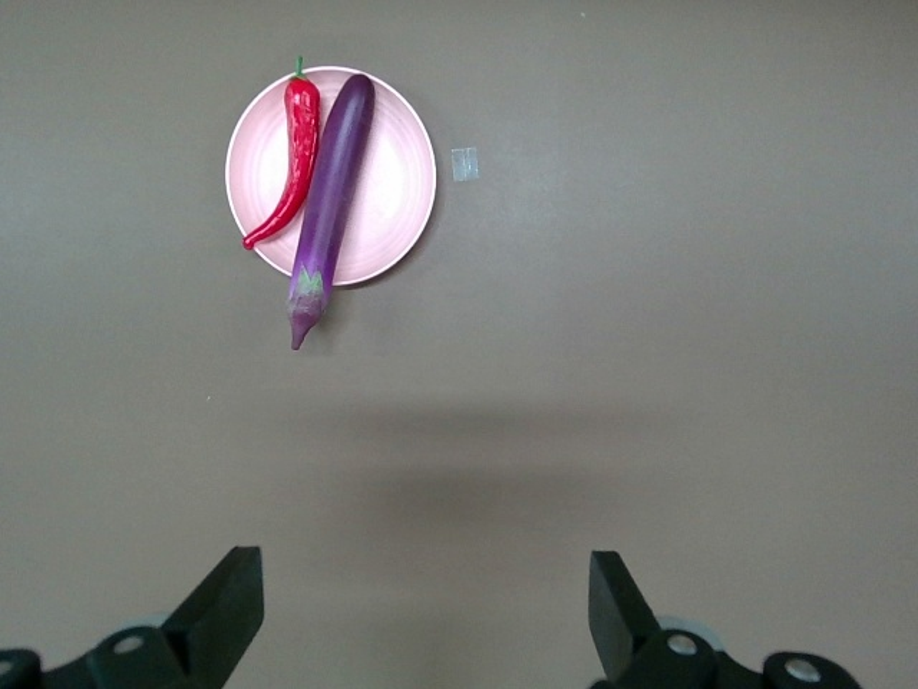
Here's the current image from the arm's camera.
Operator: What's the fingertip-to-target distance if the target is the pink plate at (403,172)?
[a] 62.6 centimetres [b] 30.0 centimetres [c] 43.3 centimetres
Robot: [c]
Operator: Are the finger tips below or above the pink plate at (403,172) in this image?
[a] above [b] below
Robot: [b]
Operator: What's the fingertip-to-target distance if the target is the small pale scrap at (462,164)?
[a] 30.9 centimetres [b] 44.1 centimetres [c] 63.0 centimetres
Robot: [b]
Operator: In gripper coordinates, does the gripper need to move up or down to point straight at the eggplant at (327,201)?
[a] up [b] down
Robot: [a]
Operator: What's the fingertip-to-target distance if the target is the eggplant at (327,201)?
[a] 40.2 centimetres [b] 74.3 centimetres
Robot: [a]
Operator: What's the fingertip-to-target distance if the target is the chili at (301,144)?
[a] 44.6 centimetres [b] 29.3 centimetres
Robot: [a]
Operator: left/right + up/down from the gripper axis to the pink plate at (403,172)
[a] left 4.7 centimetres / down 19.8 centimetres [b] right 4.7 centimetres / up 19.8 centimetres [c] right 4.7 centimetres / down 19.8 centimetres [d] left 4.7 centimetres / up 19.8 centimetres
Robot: [d]
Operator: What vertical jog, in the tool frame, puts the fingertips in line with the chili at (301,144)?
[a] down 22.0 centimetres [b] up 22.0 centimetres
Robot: [b]
